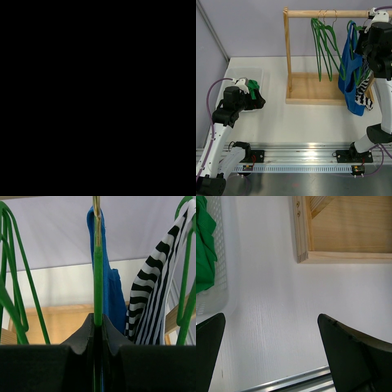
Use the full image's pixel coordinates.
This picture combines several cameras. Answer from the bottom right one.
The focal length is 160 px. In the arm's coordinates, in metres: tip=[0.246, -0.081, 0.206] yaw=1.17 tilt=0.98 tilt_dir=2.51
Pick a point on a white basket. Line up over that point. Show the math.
White basket: pixel (222, 277)
Going straight down, the gripper lands at: (243, 311)
Error right in the picture ≈ -0.045 m
Error up in the picture ≈ 0.055 m
Picture right, in the arm's axes = (cos(yaw), sin(yaw)) = (cos(1.17), sin(1.17)) = (0.390, 0.921)
Picture up, in the arm's axes = (-sin(yaw), cos(yaw)) = (-0.921, 0.390)
Move = error right * picture right + error up * picture up = -0.045 * (0.390, 0.921) + 0.055 * (-0.921, 0.390) = (-0.068, -0.020) m
New position = tip + move = (0.246, -0.081) + (-0.068, -0.020) = (0.178, -0.101) m
Length of the move = sqrt((-0.068)^2 + (-0.020)^2) = 0.071 m
Lined up already (within 0.02 m)? 0.071 >= 0.02, so no
